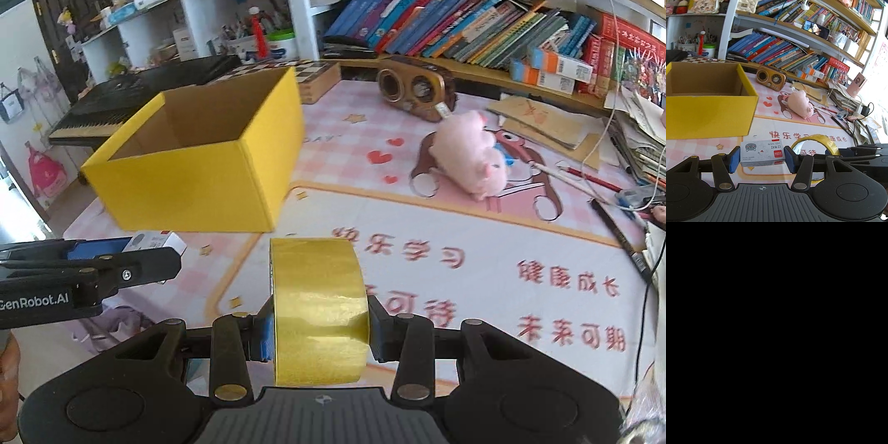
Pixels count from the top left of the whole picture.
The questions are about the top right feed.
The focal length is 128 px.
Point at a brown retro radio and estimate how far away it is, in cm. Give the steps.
Pixel: (771, 77)
Endpoints: (756, 72), (784, 84)
Apparent size = √((784 − 756)² + (84 − 72)²) = 30 px
Real size ≈ 13.9 cm
Distance from the camera = focal length × real size ÷ apparent size = 128 × 13.9 ÷ 30 = 59.3 cm
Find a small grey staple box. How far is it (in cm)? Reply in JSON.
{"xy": [762, 152], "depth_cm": 12.8}
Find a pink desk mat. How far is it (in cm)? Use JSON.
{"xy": [797, 126], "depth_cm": 41.5}
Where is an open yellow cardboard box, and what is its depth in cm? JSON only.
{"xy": [699, 116], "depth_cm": 23.0}
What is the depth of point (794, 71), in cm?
77.4
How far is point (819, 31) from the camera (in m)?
0.56
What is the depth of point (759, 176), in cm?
24.7
